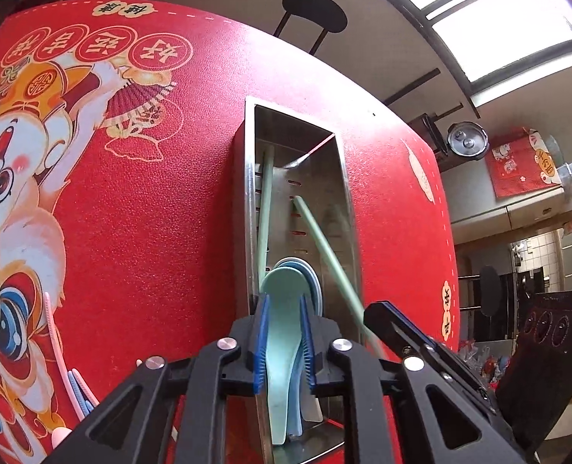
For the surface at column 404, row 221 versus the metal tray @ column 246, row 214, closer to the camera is the metal tray @ column 246, row 214.
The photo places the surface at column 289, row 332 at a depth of 15.1 cm.
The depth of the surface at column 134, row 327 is 11.7 cm.
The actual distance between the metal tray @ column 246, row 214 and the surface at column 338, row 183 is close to 9.6 cm.
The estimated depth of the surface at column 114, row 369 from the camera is 10.0 cm.
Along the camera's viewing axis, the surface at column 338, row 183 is 19.7 cm out.
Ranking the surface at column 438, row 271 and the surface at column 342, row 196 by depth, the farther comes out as the surface at column 438, row 271.
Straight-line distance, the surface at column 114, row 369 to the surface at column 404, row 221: 36.6 cm.
